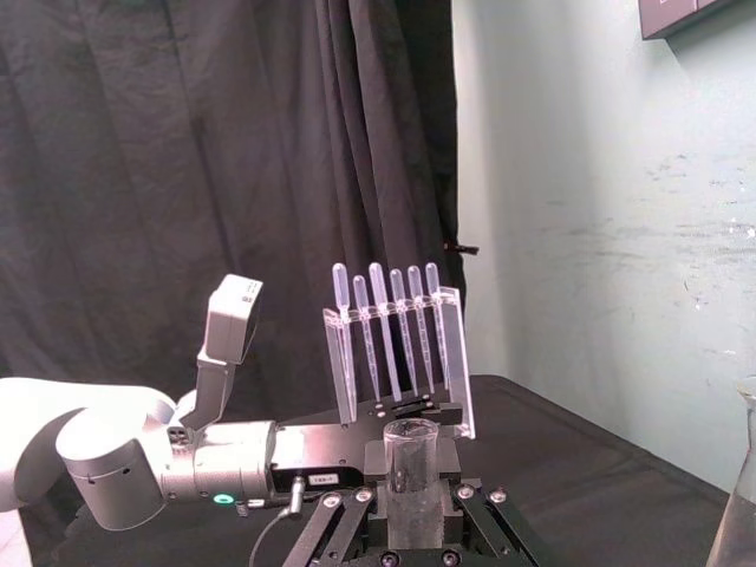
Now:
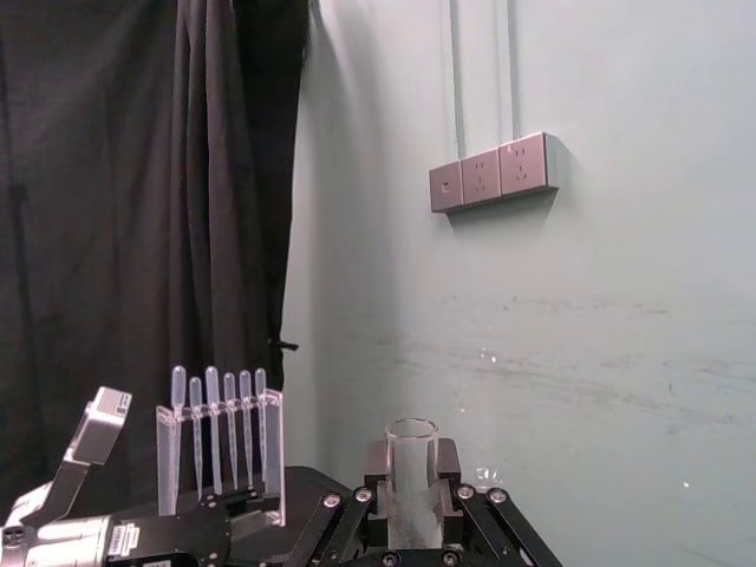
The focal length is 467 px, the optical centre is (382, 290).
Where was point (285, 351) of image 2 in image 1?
[464, 256]
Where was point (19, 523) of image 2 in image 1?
[179, 424]
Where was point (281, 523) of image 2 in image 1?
[471, 436]
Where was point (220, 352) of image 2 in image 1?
[392, 257]
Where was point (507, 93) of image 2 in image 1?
out of view
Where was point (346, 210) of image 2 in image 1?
[521, 79]
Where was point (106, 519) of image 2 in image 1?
[267, 424]
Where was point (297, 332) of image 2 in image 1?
[475, 235]
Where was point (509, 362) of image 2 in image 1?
out of view
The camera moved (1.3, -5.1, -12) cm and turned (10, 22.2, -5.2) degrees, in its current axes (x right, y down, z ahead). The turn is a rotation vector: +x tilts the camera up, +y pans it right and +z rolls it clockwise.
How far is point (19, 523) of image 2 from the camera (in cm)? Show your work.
Same point in image 1: (179, 424)
Lens distortion: small
Without the rotation = (179, 424) rotated by (-10, -22.2, 5.2) degrees = (-153, 545)
Parallax in x = -153 − 19 = -172 px
Pixels from centre = -153 − 382 = -535 px
Depth = (focal length × move right − pixels from centre × move ahead) / parallax = (467 × 1.3 − (-535) × (-12)) / (-172) = (607.1 − 6420) / (-172) = -5812.9 / (-172) = 33.8 cm
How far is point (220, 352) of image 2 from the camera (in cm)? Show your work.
Same point in image 1: (392, 257)
Lens distortion: small
Without the rotation = (392, 257) rotated by (-10, -22.2, 5.2) degrees = (202, 333)
Parallax in y = 333 − 352 = -19 px
Pixels from centre = 333 − 290 = 43 px
Depth = (focal length × move down − pixels from centre × move ahead) / parallax = (467 × (-5.1) − 43 × (-12)) / (-19) = (-2381.7 − (-516)) / (-19) = -1865.7 / (-19) = 98.2 cm
